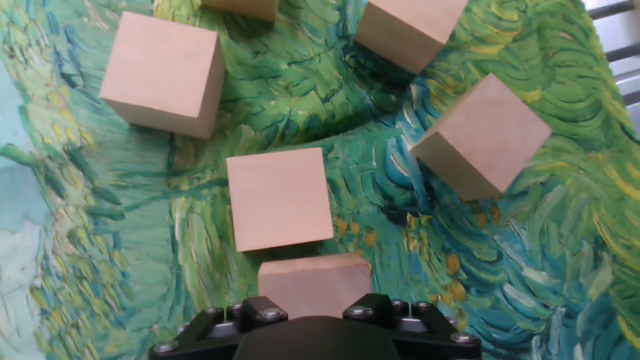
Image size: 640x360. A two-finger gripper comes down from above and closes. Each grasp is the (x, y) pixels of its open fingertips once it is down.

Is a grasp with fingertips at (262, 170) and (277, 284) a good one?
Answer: No

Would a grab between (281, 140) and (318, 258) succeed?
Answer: Yes

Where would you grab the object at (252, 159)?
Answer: [[217, 209], [337, 195]]

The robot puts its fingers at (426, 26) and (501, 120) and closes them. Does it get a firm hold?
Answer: No

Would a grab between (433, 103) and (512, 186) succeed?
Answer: Yes

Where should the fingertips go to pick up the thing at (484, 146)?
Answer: [[440, 93], [508, 193]]

